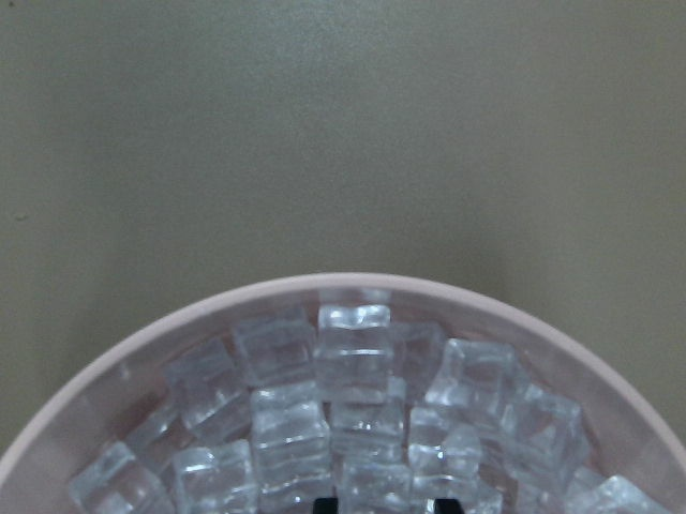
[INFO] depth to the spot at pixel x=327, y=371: 5.9 in.
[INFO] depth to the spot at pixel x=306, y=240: 8.7 in.
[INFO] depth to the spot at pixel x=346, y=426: 6.1 in.
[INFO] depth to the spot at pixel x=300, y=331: 5.8 in.
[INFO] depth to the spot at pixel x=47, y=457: 5.2 in.
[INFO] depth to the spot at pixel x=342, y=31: 8.8 in.
